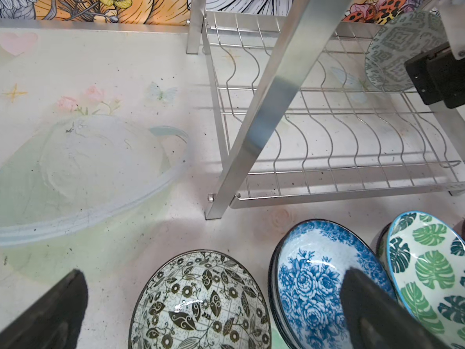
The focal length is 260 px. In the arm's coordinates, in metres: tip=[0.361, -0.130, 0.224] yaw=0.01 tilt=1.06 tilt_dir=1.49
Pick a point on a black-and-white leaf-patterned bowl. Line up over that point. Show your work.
Black-and-white leaf-patterned bowl: pixel (200, 331)
Going straight down, the gripper lands at: (179, 311)
Offset right in the picture ≈ 0.022 m
Offset up in the picture ≈ -0.015 m
Picture right, in the arm's axes = (cos(yaw), sin(yaw)) = (cos(0.01), sin(0.01)) = (1.000, 0.010)
Picture up, in the arm's axes = (-sin(yaw), cos(yaw)) = (-0.010, 1.000)
Move = offset right · picture right + offset up · picture up = 0.022 · (1.000, 0.010) + (-0.015) · (-0.010, 1.000) = (0.022, -0.015) m
Target = tip + move = (0.361, -0.130) + (0.022, -0.015) = (0.383, -0.145) m
Length of the move = √(0.022² + (-0.015)²) = 0.027 m
Lined up already (within 0.02 m)? 0.027 ≥ 0.02, so no
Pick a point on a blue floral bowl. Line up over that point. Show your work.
Blue floral bowl: pixel (320, 248)
Going straight down, the gripper lands at: (179, 311)
Offset right in the picture ≈ 0.146 m
Offset up in the picture ≈ 0.053 m
Picture right, in the arm's axes = (cos(yaw), sin(yaw)) = (cos(0.01), sin(0.01)) = (1.000, 0.010)
Picture up, in the arm's axes = (-sin(yaw), cos(yaw)) = (-0.010, 1.000)
Move = offset right · picture right + offset up · picture up = 0.146 · (1.000, 0.010) + 0.053 · (-0.010, 1.000) = (0.145, 0.054) m
Target = tip + move = (0.361, -0.130) + (0.145, 0.054) = (0.506, -0.076) m
Length of the move = √(0.145² + 0.054²) = 0.155 m
Lined up already (within 0.02 m)? 0.155 ≥ 0.02, so no
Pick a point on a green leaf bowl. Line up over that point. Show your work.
Green leaf bowl: pixel (442, 287)
Going straight down, the gripper lands at: (179, 311)
Offset right in the picture ≈ 0.288 m
Offset up in the picture ≈ 0.020 m
Picture right, in the arm's axes = (cos(yaw), sin(yaw)) = (cos(0.01), sin(0.01)) = (1.000, 0.010)
Picture up, in the arm's axes = (-sin(yaw), cos(yaw)) = (-0.010, 1.000)
Move = offset right · picture right + offset up · picture up = 0.288 · (1.000, 0.010) + 0.020 · (-0.010, 1.000) = (0.288, 0.023) m
Target = tip + move = (0.361, -0.130) + (0.288, 0.023) = (0.649, -0.107) m
Length of the move = √(0.288² + 0.023²) = 0.289 m
Lined up already (within 0.02 m)? 0.289 ≥ 0.02, so no
